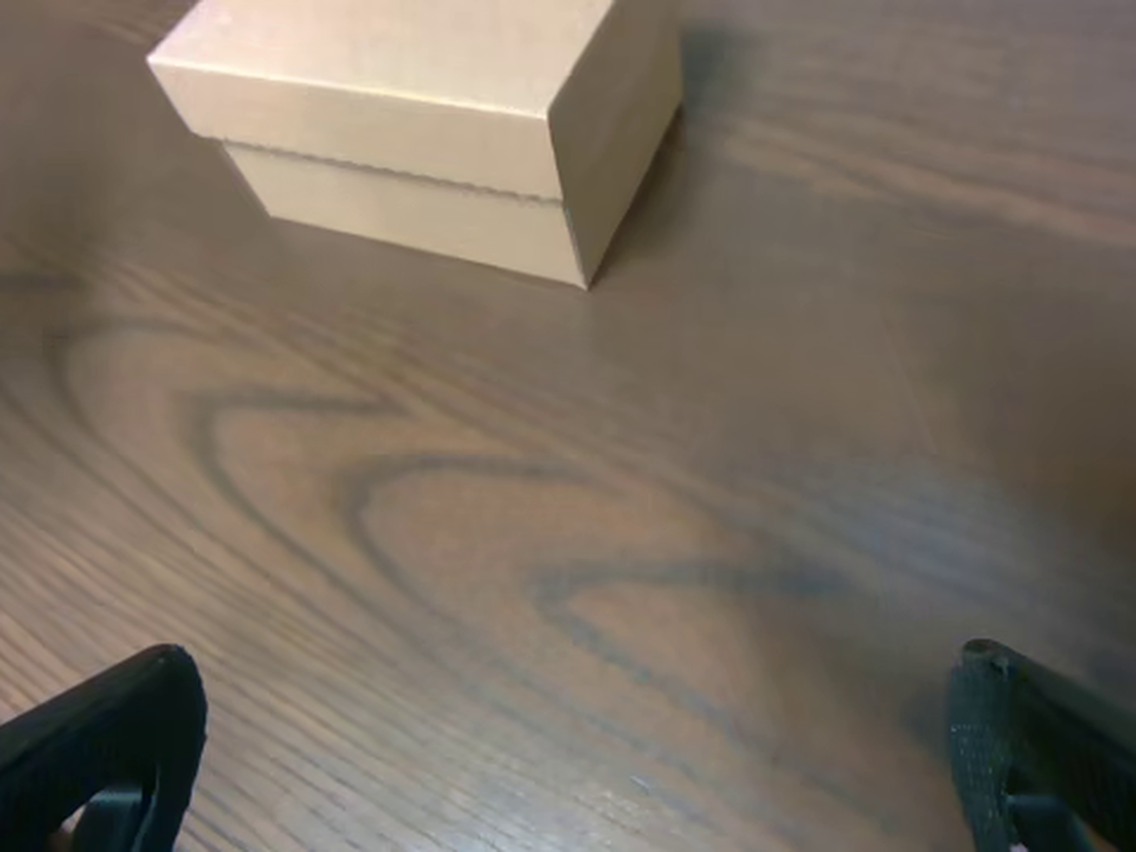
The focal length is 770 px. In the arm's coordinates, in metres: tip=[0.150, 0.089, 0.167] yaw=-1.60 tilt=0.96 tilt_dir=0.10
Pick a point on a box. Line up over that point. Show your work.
Box: at (439, 126)
Going straight down, the gripper lands at: (672, 803)
Offset right in the picture ≈ -0.067 m
Offset up in the picture ≈ 0.224 m
Picture right, in the arm's axes = (cos(yaw), sin(yaw)) = (cos(-1.60), sin(-1.60)) = (-0.029, -1.000)
Picture up, in the arm's axes = (-sin(yaw), cos(yaw)) = (1.000, -0.029)
Move = offset right × picture right + offset up × picture up = -0.067 × (-0.029, -1.000) + 0.224 × (1.000, -0.029) = (0.226, 0.061) m
Goal = tip + move = (0.150, 0.089) + (0.226, 0.061) = (0.376, 0.150) m
Length of the move = √(0.226² + 0.061²) = 0.234 m
Already lined up (within 0.02 m)? 0.234 ≥ 0.02, so no
